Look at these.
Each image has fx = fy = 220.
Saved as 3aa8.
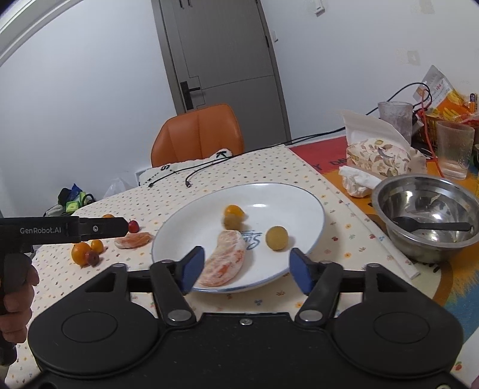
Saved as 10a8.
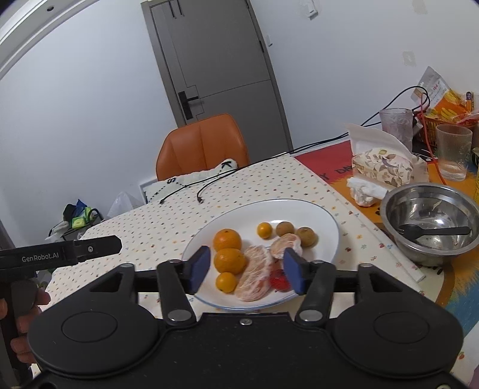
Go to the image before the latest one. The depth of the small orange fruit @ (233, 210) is 305 mm.
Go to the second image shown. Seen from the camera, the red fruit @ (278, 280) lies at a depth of 229 mm.
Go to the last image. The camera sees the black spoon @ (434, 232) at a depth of 215 mm.
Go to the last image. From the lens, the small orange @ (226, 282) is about 248 mm away.
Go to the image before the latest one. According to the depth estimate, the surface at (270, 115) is 1806 mm from the camera.
